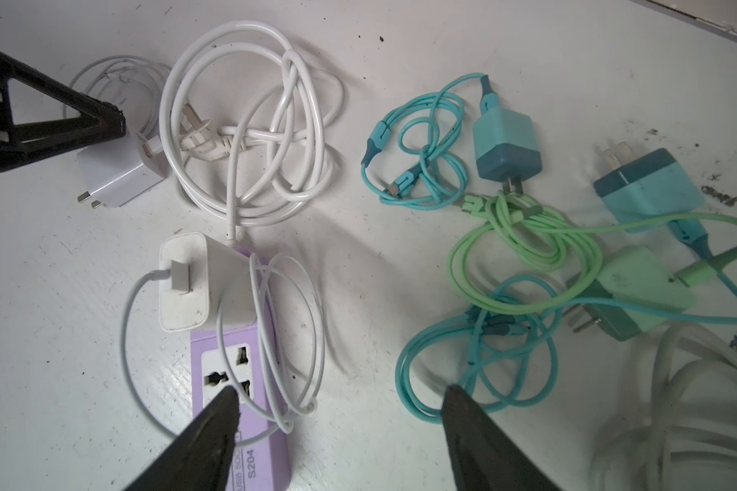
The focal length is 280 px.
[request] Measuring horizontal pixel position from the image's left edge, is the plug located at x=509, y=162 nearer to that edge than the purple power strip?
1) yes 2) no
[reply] 2
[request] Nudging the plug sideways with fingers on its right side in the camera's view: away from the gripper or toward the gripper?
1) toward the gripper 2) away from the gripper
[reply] 1
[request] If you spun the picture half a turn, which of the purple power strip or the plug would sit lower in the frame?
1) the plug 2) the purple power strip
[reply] 1
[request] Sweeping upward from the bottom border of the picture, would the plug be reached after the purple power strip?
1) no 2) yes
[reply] 2
